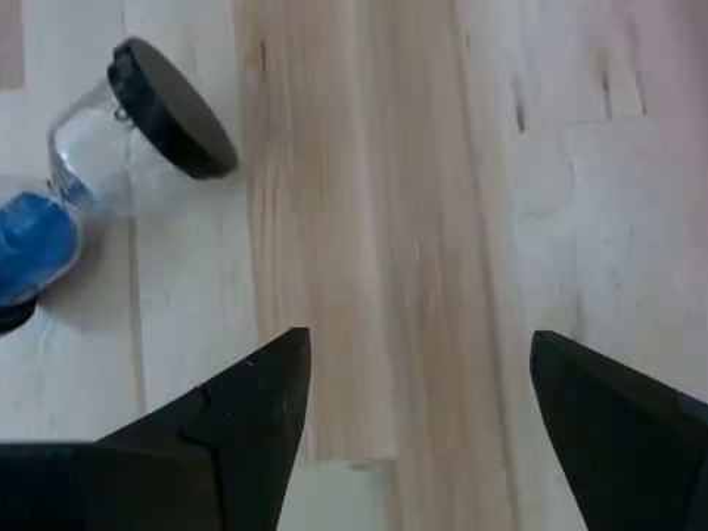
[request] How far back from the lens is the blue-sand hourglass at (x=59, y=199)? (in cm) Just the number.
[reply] 15.9
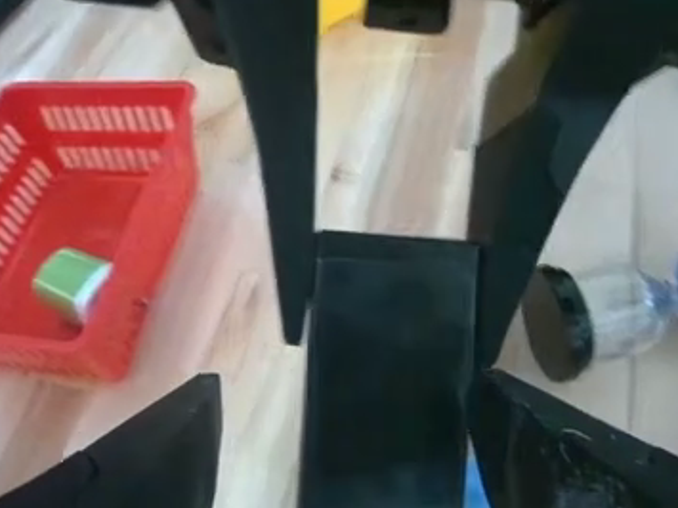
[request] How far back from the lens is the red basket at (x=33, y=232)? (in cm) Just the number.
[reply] 33.0
